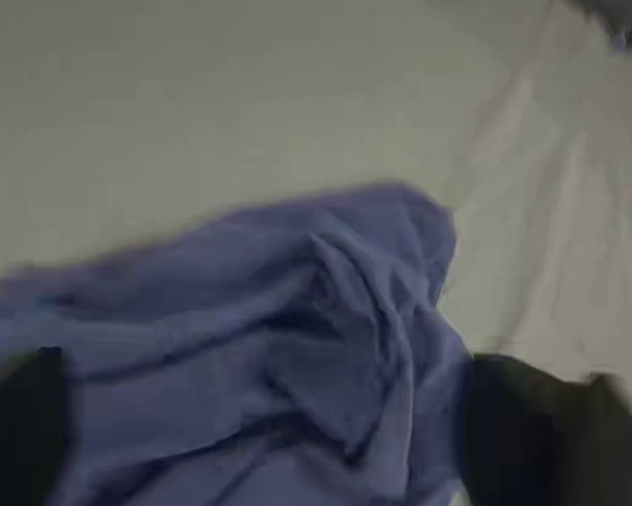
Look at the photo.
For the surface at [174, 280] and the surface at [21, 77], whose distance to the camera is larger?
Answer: surface at [21, 77]
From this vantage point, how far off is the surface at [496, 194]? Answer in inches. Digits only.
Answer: 15.0
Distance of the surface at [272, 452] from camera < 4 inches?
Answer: No.
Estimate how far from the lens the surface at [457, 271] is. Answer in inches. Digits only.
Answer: 12.9
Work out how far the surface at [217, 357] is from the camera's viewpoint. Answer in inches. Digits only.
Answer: 9.3
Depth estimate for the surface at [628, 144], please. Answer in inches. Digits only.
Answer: 18.3
